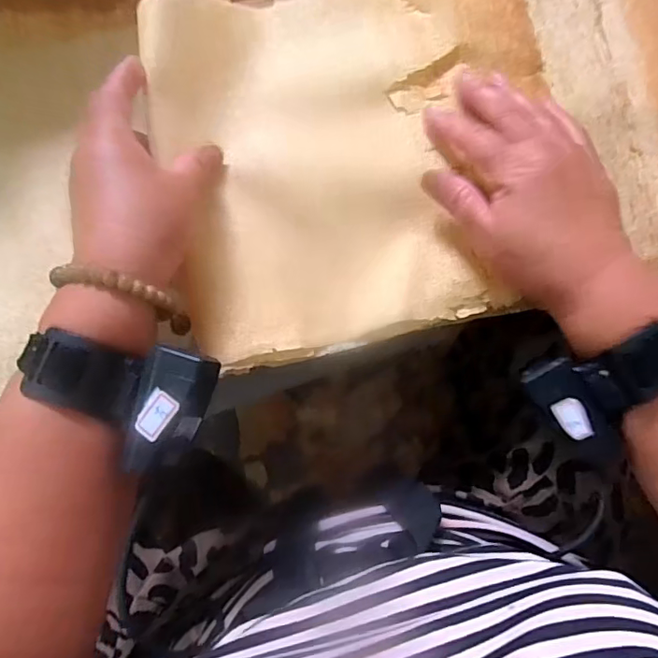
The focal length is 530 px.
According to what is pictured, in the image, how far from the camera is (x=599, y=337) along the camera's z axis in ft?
0.982

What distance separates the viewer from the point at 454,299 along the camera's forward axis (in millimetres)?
357

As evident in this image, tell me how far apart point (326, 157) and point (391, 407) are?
534mm

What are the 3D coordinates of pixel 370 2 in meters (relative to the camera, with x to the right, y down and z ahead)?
(0.031, -0.233, 0.399)

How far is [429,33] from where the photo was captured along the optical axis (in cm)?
38.9

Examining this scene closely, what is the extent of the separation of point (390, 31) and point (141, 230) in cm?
23.7

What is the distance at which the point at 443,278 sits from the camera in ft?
1.168

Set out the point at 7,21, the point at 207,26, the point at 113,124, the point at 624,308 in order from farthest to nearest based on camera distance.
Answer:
the point at 7,21 → the point at 207,26 → the point at 113,124 → the point at 624,308

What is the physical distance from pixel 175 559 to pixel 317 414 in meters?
0.455

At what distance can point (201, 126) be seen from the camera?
377mm

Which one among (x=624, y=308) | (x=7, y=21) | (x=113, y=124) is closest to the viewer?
(x=624, y=308)

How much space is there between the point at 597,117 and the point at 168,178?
0.303 m

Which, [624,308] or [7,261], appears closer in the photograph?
[624,308]

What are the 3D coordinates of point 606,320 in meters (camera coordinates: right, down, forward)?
(0.157, -0.005, 0.292)

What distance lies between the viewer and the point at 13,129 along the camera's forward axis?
41.3 cm

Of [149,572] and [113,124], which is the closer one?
[113,124]

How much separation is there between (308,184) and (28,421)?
0.233 m

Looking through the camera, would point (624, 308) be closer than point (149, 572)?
Yes

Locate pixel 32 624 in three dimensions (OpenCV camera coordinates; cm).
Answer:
(-13.9, 13.9, 24.4)

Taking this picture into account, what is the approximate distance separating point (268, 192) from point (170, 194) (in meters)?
0.085

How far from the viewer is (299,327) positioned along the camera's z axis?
0.355 m

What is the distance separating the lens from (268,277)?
365 mm

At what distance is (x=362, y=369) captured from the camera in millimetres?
845
